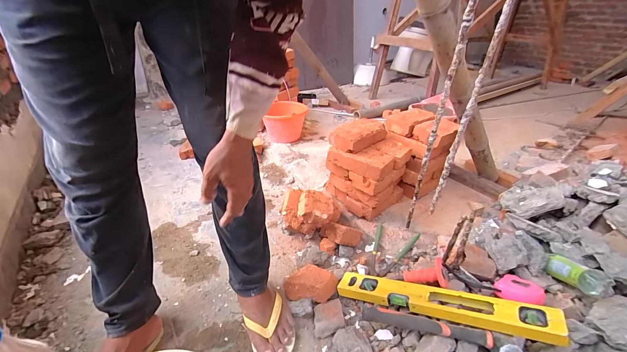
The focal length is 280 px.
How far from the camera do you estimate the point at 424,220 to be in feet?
3.321

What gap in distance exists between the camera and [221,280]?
80.8cm

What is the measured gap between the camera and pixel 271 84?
0.432 m

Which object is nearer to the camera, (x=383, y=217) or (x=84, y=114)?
(x=84, y=114)

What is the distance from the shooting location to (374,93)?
8.650 feet

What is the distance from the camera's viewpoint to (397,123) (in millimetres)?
1080

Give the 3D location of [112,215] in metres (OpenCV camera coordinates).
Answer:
(-0.388, 0.077, 0.542)

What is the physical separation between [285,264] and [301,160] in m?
0.596

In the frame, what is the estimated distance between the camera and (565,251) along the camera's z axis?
0.730m

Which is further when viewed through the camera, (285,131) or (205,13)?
(285,131)

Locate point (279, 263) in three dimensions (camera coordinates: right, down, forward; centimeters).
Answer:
(-10.5, 27.2, 86.9)

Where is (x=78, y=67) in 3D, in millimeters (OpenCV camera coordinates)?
(-378, -175, 451)

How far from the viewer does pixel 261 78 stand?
1.371ft

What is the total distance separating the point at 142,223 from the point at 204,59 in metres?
0.377

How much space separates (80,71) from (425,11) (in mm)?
685

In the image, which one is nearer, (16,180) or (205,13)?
(205,13)

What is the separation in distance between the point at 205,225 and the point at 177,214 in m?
0.150

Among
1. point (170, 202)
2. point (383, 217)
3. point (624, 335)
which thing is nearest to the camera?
point (624, 335)

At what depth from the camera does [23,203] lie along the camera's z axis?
1.039m

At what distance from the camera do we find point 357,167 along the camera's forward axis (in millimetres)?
899

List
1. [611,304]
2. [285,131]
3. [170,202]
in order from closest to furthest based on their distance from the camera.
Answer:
1. [611,304]
2. [170,202]
3. [285,131]

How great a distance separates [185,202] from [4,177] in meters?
0.548

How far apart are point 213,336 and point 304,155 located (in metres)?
0.911
